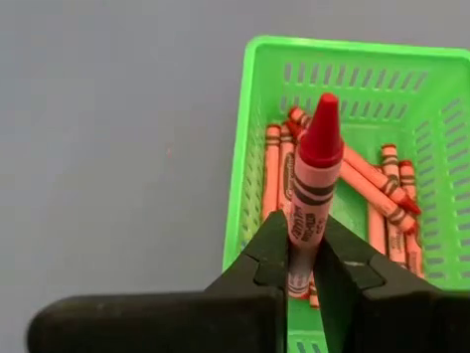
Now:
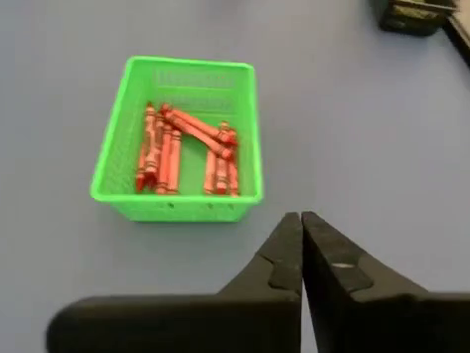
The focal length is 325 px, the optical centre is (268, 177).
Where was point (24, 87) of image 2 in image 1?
[66, 86]
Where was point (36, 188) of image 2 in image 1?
[124, 277]
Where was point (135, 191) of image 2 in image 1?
hidden
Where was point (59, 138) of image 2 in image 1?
[137, 181]
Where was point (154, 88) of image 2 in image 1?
[277, 87]
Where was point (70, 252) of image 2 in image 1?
out of view
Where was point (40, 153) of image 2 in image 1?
[116, 212]
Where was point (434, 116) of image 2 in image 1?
out of view
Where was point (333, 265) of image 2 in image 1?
on the gripper
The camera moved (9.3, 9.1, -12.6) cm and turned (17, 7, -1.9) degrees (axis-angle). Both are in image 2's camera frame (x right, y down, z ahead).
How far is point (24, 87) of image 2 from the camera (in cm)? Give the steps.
Same point in image 1: (66, 86)
Lens distortion: small
With the camera's turn undone = (66, 86) rotated by (-17, -7, 1.9) degrees = (18, 174)
Parallax in y = 174 - 87 = 87 px
Pixels from centre = 174 - 177 = -3 px
Depth = (focal length * move down - pixels from centre * move ahead) / parallax = (325 * 9.1 - (-3) * (-12.6)) / 87 = (2957.5 - 37.8) / 87 = 2919.7 / 87 = 33.6 cm
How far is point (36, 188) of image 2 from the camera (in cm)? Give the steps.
Same point in image 1: (124, 277)
Lens distortion: small
With the camera's turn undone = (124, 277) rotated by (-17, -7, 1.9) degrees = (39, 403)
Parallax in y = 403 - 188 = 215 px
Pixels from centre = 403 - 177 = 226 px
Depth = (focal length * move down - pixels from centre * move ahead) / parallax = (325 * 9.1 - 226 * (-12.6)) / 215 = (2957.5 - (-2847.6)) / 215 = 5805.1 / 215 = 27.0 cm
